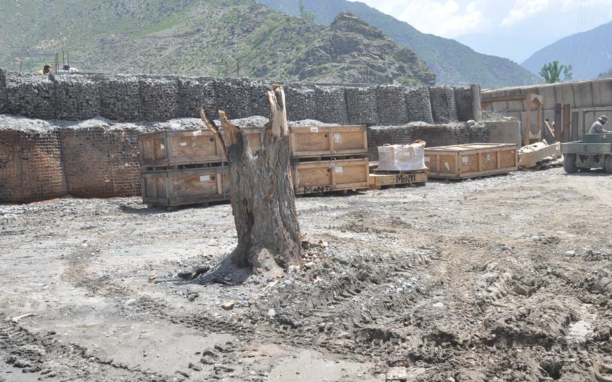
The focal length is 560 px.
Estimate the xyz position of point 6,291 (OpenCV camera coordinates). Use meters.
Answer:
(-3.31, 1.11, 6.18)

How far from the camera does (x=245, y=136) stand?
6727 millimetres

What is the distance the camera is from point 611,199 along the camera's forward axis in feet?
40.0

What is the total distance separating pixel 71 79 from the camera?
14266 mm

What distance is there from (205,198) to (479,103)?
13955 millimetres

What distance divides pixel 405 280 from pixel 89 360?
339cm

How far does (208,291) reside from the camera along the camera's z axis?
599 cm

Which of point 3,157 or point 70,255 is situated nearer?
point 70,255

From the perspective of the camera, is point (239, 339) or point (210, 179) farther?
point (210, 179)

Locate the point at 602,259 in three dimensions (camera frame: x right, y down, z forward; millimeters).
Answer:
(3652, 850, 6902)

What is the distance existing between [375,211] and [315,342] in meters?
6.84

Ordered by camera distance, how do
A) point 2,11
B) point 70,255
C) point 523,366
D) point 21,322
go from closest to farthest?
1. point 523,366
2. point 21,322
3. point 70,255
4. point 2,11

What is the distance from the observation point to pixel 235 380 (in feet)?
13.2

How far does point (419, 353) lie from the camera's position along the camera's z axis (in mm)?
4383

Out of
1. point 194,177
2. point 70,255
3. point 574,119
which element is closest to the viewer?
point 70,255

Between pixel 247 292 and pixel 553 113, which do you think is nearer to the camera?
pixel 247 292

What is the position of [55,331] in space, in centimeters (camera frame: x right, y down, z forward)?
(-222, 125, 497)

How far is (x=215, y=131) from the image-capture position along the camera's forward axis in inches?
281

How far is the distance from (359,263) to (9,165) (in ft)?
31.8

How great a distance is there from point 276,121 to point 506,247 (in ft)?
12.2

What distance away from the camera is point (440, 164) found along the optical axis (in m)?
16.9

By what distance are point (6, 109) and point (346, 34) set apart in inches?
2423

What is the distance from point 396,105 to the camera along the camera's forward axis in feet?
67.8
